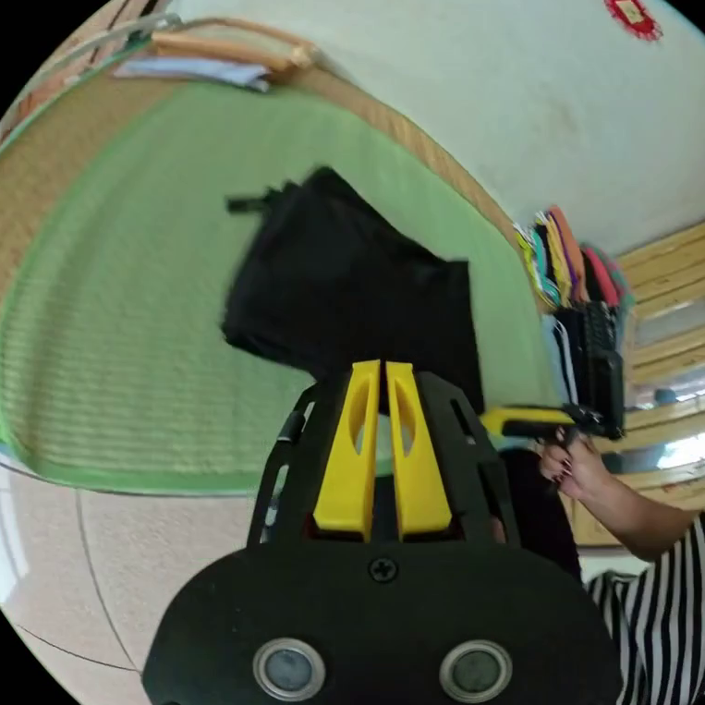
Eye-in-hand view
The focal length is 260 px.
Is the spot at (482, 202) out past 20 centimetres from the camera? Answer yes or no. yes
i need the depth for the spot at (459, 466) 6.9 centimetres
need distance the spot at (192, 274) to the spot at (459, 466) 19.3 centimetres
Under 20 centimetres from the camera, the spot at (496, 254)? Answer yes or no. no
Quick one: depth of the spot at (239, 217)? 19.2 centimetres
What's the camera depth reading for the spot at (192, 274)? 16.2 centimetres
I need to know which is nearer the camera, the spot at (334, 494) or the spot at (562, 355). the spot at (334, 494)
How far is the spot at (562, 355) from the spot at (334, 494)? 72.4 centimetres
